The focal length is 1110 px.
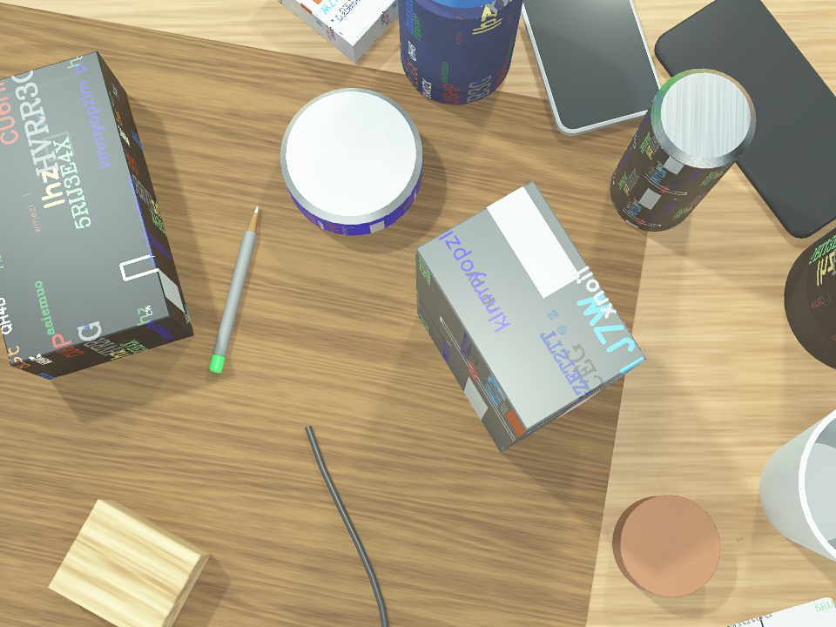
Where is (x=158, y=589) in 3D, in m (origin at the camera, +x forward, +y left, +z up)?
(0.615, 0.144, -0.153)

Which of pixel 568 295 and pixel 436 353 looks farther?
pixel 436 353

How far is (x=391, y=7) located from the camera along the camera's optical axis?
2.257 feet

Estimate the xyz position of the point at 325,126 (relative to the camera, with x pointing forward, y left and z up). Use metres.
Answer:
(0.660, 0.055, 0.111)

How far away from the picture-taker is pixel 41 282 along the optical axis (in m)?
0.61

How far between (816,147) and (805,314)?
11.3 centimetres

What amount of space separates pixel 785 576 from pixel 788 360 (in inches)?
5.00

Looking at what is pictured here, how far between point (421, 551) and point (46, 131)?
0.32m

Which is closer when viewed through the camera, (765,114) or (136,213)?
(136,213)

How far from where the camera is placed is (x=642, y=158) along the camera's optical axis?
23.36 inches

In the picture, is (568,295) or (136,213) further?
(136,213)

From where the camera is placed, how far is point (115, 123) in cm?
63.0

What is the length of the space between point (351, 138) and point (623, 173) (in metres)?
0.16

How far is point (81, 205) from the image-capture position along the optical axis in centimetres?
62.1

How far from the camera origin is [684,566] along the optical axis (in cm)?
62.2

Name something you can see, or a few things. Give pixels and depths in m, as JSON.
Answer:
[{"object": "cylinder", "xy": [666, 545], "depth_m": 0.624}, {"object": "box", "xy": [520, 316], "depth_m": 0.502}]

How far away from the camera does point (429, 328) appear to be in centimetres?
64.9

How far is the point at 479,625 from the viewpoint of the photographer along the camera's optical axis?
64.2cm
